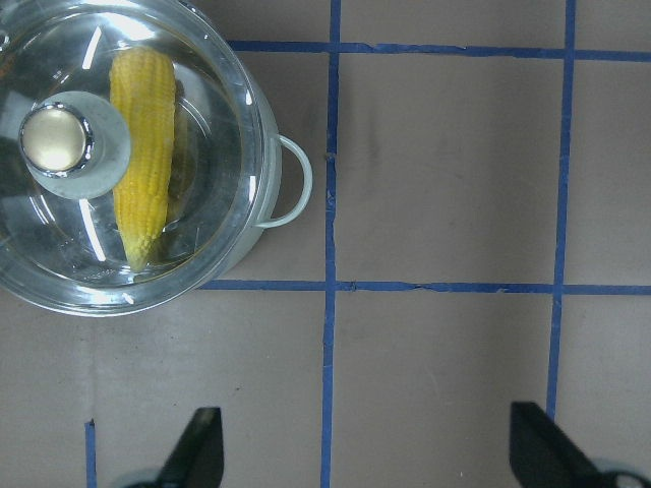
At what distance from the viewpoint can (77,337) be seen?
1.554ft

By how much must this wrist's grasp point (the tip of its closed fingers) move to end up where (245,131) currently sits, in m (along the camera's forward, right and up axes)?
(0.186, -0.072, 0.141)

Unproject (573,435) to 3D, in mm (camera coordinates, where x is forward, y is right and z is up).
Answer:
(498, 260, -202)

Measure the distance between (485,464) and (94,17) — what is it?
0.546 meters

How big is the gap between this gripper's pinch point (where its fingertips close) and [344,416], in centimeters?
34.8

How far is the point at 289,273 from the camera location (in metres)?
0.478

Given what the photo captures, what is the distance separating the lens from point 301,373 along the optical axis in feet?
1.586

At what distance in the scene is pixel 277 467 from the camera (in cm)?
48.8

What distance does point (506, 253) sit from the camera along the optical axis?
1.586 ft

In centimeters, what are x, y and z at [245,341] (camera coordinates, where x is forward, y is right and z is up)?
(48.0, -8.3, -9.7)

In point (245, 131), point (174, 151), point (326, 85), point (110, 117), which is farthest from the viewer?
point (326, 85)

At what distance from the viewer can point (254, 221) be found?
0.356m

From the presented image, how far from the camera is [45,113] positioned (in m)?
0.277

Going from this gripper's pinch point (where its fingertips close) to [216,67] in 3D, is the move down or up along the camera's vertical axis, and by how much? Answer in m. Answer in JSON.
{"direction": "up", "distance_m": 0.188}

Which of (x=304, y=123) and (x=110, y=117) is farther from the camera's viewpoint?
(x=304, y=123)

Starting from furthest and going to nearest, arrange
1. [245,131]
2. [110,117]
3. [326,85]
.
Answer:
[326,85] → [245,131] → [110,117]

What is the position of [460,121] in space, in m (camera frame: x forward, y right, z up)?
(0.474, 0.134, 0.125)

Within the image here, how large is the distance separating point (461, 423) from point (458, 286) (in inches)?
5.68

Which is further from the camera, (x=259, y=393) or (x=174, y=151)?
(x=259, y=393)

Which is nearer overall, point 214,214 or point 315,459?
point 214,214

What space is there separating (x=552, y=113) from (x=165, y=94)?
37.2cm

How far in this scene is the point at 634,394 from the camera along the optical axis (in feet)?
1.630

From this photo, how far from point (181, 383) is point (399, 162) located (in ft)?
1.033

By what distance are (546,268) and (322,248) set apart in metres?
0.231

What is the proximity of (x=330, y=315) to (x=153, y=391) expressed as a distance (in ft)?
0.641

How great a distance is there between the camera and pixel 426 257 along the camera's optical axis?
481 millimetres

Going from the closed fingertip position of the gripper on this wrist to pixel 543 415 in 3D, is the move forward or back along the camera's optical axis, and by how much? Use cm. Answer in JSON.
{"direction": "back", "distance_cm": 2.5}
